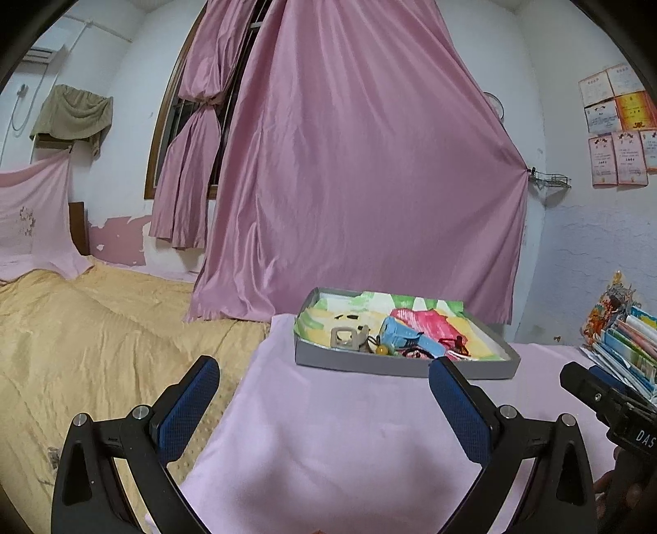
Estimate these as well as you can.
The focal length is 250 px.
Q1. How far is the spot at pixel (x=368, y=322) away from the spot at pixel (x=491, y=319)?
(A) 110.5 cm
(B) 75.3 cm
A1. A

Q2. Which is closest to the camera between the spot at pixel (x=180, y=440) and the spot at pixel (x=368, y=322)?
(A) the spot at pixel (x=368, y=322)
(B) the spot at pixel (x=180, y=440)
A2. B

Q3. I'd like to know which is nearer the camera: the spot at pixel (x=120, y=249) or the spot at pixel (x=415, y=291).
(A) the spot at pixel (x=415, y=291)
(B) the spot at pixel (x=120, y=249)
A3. A

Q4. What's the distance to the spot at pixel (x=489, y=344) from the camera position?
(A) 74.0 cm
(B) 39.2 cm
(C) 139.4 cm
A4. B

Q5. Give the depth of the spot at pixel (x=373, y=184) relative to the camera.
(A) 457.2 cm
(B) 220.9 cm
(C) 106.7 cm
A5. C

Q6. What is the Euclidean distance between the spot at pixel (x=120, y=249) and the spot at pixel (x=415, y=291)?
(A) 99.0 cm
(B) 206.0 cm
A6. B

